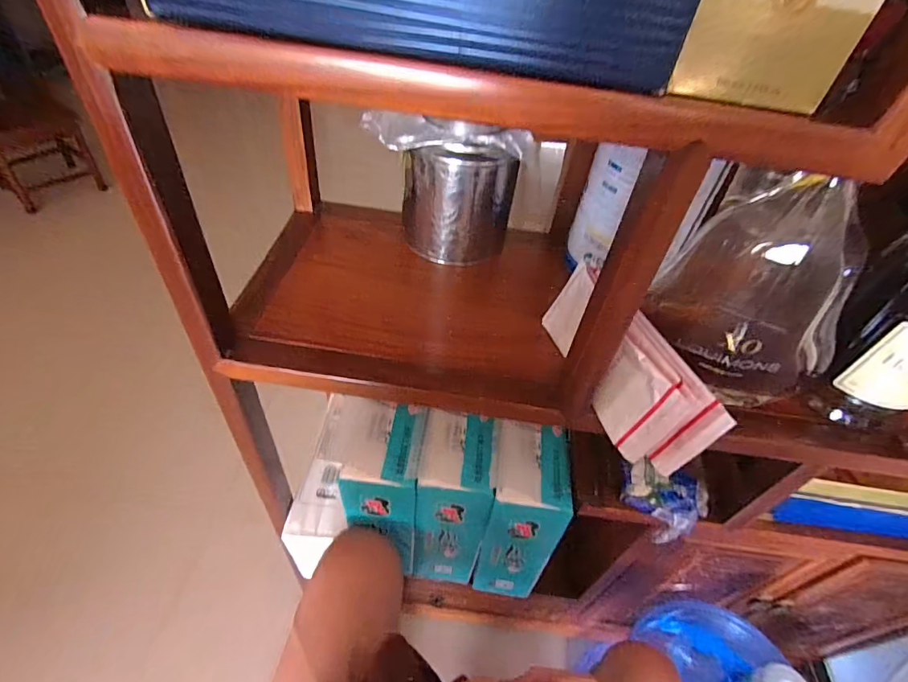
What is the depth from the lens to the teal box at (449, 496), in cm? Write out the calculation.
Edge pixels: (460, 414), (449, 582)
True span across the line of sight ≈ 23.2 cm
Span in pixels = √((460 − 449)² + (582 − 414)²) = 168 px
Focal length ≈ 460 px
Depth = focal length × true span ÷ span in pixels = 460 × 23.2 ÷ 168 = 63.5 cm
